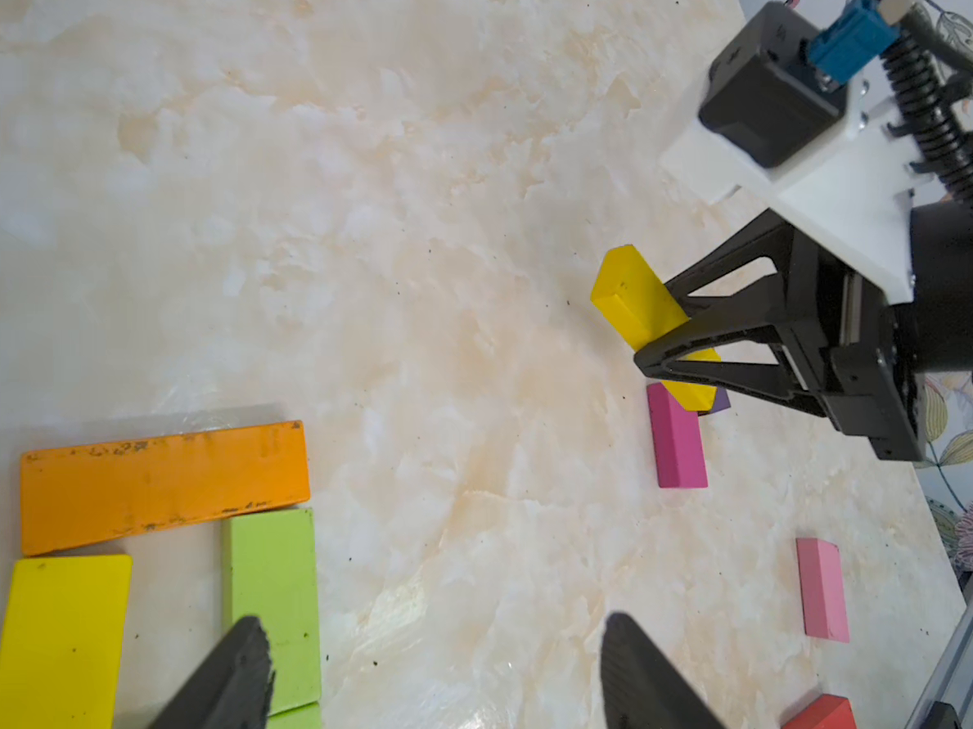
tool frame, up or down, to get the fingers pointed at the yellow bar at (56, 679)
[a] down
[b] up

[a]

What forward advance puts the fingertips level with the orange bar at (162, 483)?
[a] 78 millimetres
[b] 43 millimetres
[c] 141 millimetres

[a]

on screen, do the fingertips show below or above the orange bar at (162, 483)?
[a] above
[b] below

[b]

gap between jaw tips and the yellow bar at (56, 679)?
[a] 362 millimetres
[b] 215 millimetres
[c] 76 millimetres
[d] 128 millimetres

[d]

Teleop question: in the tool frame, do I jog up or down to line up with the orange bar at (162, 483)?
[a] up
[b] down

[b]

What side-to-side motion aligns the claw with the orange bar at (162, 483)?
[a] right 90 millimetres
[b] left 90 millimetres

[b]

